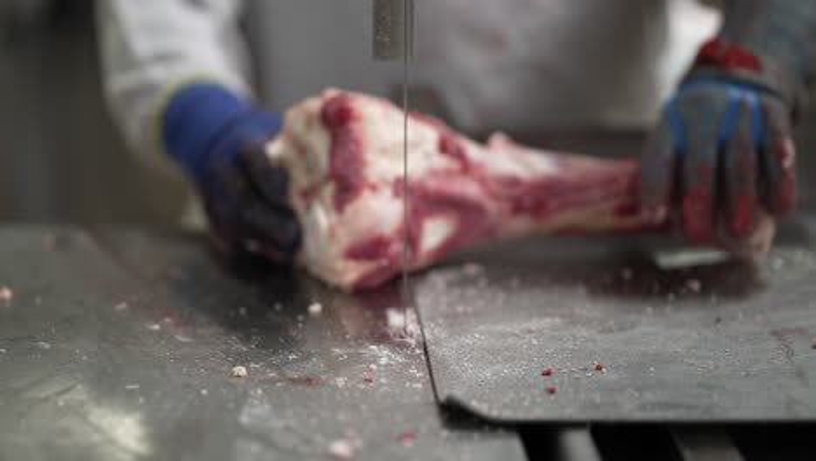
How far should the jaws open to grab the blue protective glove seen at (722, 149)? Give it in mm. The blue protective glove seen at (722, 149): about 110 millimeters.
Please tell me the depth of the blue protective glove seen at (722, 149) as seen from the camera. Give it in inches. Looks like 44.4 inches.
